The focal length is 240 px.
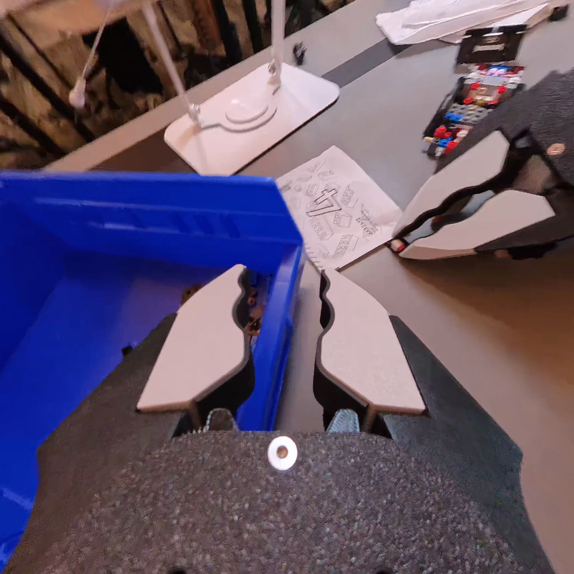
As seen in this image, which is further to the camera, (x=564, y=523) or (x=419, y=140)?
(x=419, y=140)

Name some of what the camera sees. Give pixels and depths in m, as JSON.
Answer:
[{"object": "blue bin", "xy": [155, 223], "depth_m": 0.207}]

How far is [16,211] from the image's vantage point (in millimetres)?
235

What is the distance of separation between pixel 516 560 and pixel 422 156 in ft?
1.027

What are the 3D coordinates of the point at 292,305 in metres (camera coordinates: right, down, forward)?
(0.004, 0.014, 0.180)

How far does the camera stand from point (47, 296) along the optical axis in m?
0.268

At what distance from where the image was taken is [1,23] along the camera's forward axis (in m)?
1.296

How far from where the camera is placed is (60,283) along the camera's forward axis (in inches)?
10.79

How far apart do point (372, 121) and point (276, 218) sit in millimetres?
235

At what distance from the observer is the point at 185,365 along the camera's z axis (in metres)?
0.071

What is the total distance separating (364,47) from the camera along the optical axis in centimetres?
37.1

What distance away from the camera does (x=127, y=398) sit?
62 millimetres

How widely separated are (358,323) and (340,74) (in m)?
0.423

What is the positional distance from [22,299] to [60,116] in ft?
9.180

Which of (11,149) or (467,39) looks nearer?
(467,39)

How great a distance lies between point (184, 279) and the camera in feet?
0.817

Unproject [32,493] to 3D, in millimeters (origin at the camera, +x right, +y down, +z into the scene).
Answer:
(-187, 152, 177)

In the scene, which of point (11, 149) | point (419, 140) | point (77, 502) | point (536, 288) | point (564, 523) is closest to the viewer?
point (77, 502)
